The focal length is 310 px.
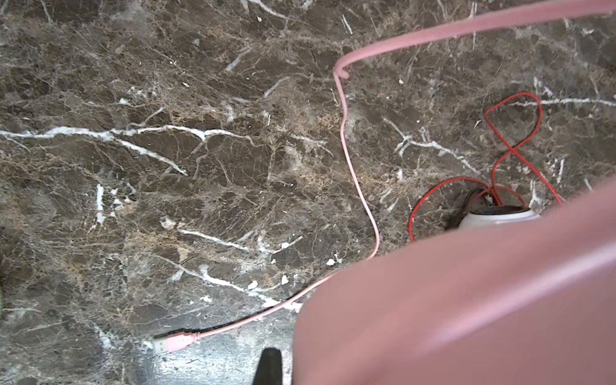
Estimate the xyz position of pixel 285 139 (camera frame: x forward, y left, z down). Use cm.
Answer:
(38.9, 2.9, -6.2)

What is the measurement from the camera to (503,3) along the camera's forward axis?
50.7 cm

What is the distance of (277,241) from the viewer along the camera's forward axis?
1.246 feet

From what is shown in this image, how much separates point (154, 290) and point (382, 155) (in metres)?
0.32

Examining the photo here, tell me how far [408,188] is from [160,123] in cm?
32.8

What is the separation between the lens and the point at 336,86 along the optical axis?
41.2 cm

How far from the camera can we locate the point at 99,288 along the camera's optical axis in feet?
1.05

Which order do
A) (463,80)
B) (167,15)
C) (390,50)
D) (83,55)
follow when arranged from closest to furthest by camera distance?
(83,55), (167,15), (390,50), (463,80)

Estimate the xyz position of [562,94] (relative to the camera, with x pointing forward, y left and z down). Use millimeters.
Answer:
(536, -416, -151)

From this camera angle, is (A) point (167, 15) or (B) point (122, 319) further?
(A) point (167, 15)

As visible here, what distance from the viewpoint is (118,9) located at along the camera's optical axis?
1.100ft

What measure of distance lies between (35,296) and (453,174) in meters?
0.53

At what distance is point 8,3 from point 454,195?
576 millimetres

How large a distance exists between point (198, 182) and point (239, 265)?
10.3 cm

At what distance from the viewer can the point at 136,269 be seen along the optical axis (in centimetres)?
33.1

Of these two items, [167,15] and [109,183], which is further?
[167,15]

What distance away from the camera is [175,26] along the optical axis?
0.35 m

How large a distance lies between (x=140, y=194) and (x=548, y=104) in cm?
61.6

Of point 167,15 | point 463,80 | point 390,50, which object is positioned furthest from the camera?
point 463,80

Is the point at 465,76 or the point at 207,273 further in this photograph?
the point at 465,76

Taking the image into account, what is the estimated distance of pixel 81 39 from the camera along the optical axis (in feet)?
1.06

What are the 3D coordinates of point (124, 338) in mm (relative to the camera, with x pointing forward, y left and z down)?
(325, 199, 147)

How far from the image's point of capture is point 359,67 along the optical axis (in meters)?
0.42
